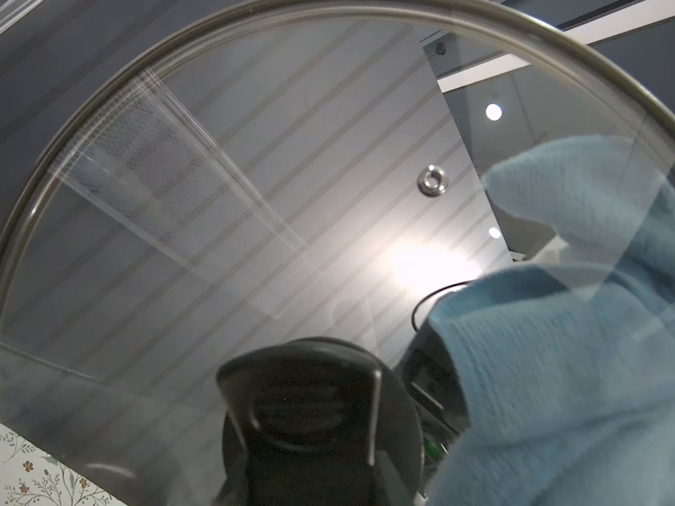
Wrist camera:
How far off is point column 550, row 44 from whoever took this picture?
Approximately 13.2 cm.

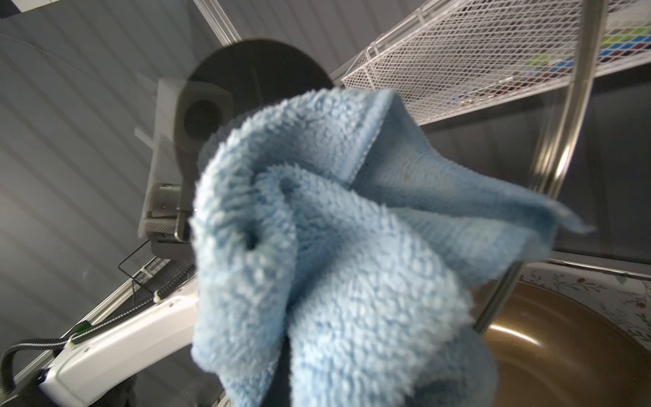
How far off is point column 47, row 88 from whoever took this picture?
Approximately 52.0 cm.

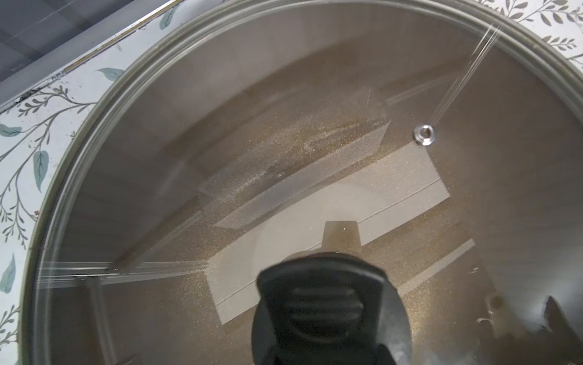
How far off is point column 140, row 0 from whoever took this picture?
Approximately 29.1 cm.

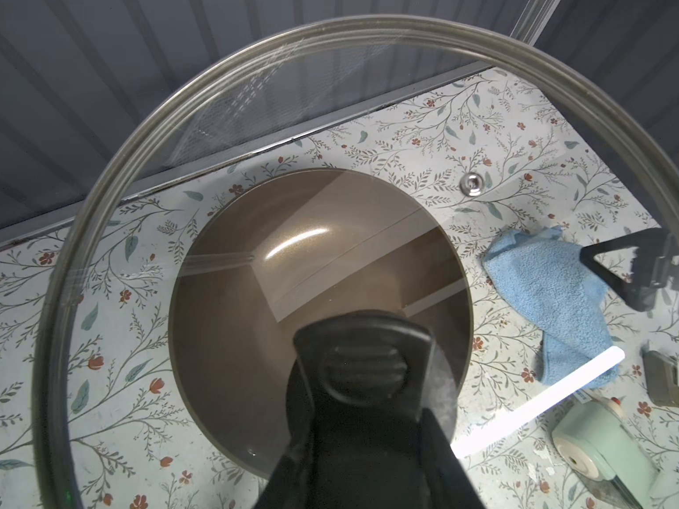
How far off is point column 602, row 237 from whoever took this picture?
Approximately 44.5 cm.

